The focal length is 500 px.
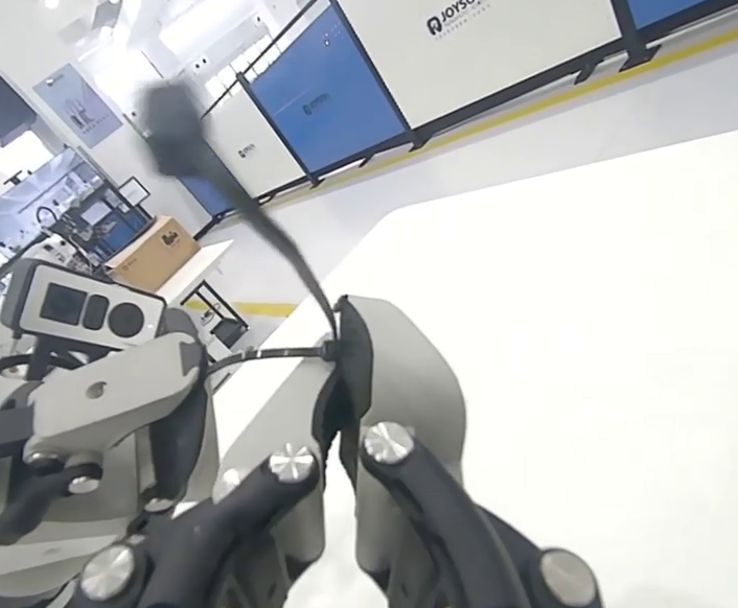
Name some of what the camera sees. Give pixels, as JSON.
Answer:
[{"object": "thin black plastic zip tie", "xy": [289, 243]}]

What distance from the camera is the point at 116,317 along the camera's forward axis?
0.751 ft

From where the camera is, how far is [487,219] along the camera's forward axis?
536 mm

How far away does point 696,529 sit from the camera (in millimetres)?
208

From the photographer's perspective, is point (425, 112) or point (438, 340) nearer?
point (438, 340)

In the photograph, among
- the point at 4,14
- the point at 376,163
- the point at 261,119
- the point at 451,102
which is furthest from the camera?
the point at 4,14

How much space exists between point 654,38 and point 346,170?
6.799 ft

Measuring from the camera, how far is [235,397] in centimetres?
57.3

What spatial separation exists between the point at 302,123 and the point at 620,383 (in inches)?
144.48

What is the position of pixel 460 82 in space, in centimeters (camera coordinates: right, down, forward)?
(51.9, -121.9, 273.0)

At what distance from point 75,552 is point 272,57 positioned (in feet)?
12.08

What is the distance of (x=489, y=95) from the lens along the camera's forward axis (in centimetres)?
270.2

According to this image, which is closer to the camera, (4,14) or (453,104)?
(453,104)

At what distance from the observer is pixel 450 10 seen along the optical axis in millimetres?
2487

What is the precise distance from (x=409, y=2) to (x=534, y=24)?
666 mm

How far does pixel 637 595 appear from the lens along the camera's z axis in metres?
0.20

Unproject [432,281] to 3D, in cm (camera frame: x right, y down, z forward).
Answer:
(7.1, -2.2, 51.0)

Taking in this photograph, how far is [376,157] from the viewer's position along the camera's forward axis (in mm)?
3482
